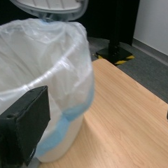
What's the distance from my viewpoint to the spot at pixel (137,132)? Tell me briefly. About 380 millimetres.
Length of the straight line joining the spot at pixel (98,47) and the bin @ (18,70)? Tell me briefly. Looks like 1540 millimetres.
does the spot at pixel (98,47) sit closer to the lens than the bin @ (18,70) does No
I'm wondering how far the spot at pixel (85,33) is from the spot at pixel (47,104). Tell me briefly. That's roughly 213 millimetres.
